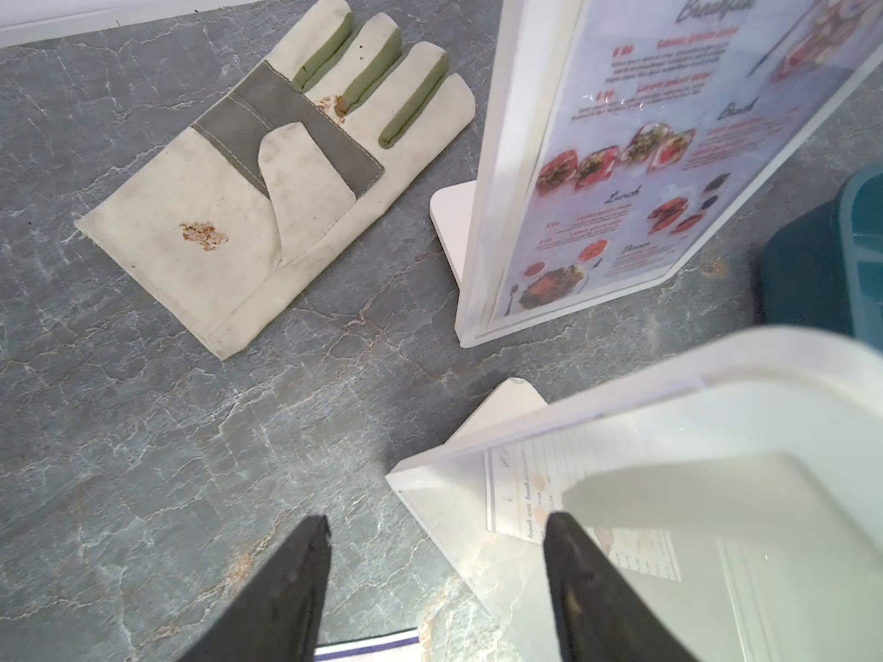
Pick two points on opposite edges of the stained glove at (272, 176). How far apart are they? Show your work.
Physical span ≈ 24.2 cm
Edge pixels: (151, 293), (400, 54)
Apparent span = √((400 - 151)² + (293 - 54)²) = 345 px
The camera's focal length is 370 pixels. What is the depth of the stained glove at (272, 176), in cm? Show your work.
Depth = focal length · physical span / apparent span = 370 · 24.2 / 345 = 26.0 cm
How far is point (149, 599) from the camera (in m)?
0.206
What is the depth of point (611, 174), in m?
0.154
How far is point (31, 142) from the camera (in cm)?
25.0
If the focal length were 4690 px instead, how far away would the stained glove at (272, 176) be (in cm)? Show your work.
Depth = focal length · physical span / apparent span = 4690 · 24.2 / 345 = 329.0 cm
